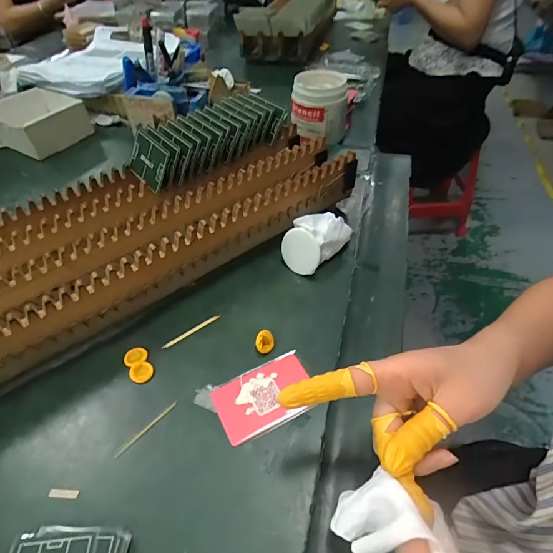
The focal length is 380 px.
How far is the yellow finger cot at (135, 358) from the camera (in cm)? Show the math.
Edges: (123, 361), (147, 351)
Real size ≈ 2.6 cm
Size in pixels = √((147 - 123)² + (361 - 351)²) = 26 px
Depth = focal length · real size / size in pixels = 380 · 2.6 / 26 = 38.0 cm
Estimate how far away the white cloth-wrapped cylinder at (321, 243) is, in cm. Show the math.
Edges: (285, 264), (340, 216)
Real size ≈ 8.6 cm
Size in pixels = √((340 - 285)² + (264 - 216)²) = 73 px
Depth = focal length · real size / size in pixels = 380 · 8.6 / 73 = 44.8 cm
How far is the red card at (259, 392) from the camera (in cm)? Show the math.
Edges: (219, 420), (308, 375)
Real size ≈ 8.9 cm
Size in pixels = √((308 - 219)² + (420 - 375)²) = 100 px
Depth = focal length · real size / size in pixels = 380 · 8.9 / 100 = 33.8 cm
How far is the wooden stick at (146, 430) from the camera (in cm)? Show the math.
Edges: (114, 457), (176, 402)
Real size ≈ 7.0 cm
Size in pixels = √((176 - 114)² + (457 - 402)²) = 83 px
Depth = focal length · real size / size in pixels = 380 · 7.0 / 83 = 32.0 cm
